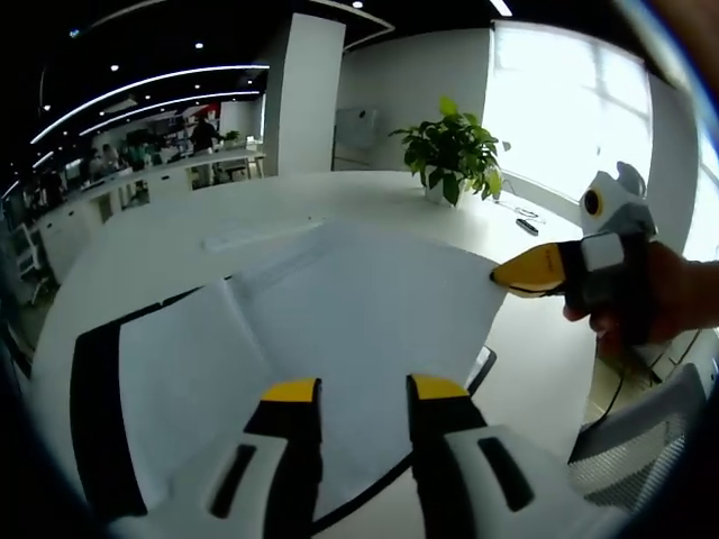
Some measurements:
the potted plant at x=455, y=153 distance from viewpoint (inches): 24.6
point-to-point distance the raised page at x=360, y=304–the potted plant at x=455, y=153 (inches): 23.7
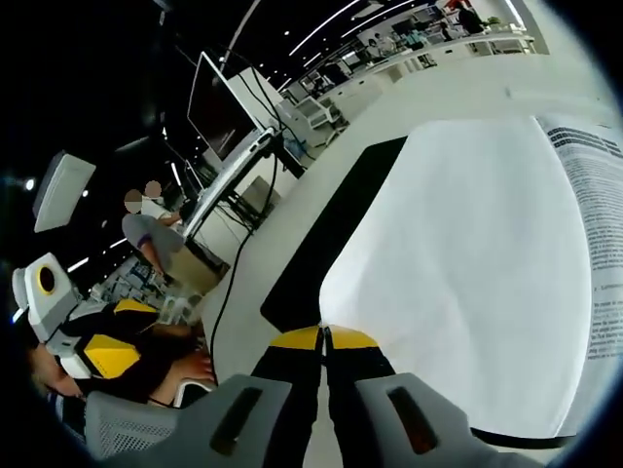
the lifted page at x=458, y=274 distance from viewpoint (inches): 4.3
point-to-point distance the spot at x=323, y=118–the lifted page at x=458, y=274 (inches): 125.0
